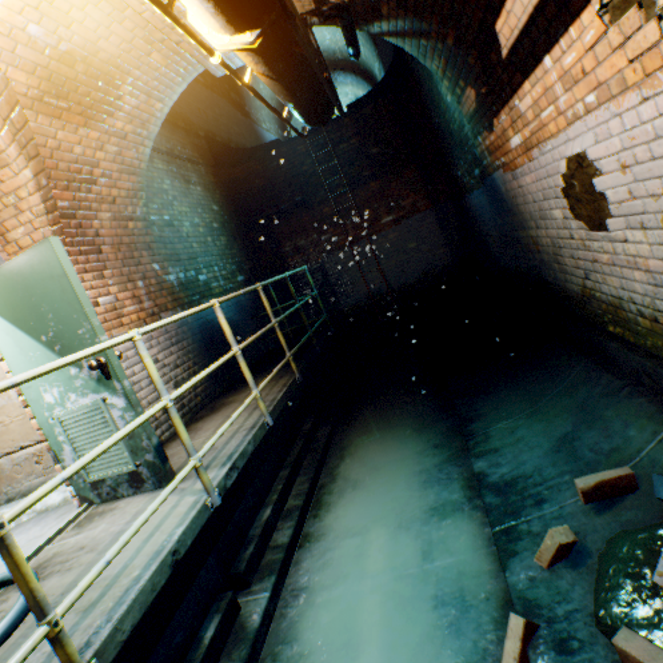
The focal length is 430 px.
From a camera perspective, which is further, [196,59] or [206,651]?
[196,59]

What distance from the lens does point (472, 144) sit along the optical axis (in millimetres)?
5510

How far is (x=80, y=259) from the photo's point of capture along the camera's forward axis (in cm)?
456

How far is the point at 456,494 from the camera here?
356cm

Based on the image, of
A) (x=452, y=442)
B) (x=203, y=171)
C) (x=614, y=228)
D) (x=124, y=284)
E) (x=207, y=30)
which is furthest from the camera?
(x=203, y=171)

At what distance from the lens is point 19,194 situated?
3.74 metres

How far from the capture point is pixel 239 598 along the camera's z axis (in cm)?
333

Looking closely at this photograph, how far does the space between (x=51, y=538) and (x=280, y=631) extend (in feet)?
6.36

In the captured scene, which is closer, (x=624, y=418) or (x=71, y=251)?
(x=624, y=418)

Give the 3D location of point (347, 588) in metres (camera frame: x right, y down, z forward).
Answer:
(0.12, 1.79, 3.13)

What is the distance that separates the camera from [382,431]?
528cm

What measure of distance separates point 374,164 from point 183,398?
6487mm

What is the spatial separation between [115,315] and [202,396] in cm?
164

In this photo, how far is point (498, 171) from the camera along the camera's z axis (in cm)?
473

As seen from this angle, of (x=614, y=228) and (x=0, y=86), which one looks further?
(x=0, y=86)

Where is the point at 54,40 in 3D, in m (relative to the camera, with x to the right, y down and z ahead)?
(-2.24, -2.37, 3.43)

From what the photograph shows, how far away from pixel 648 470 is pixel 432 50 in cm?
416

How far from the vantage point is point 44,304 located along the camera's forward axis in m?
3.44

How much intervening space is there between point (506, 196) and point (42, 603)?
5201 millimetres

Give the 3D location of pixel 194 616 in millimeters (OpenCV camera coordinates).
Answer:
(-874, 1823, 2946)

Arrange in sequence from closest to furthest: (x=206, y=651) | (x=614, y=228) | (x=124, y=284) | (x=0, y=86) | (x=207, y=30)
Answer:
(x=207, y=30) → (x=614, y=228) → (x=206, y=651) → (x=0, y=86) → (x=124, y=284)

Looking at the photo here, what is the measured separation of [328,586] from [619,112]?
139 inches

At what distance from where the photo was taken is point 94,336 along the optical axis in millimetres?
3370
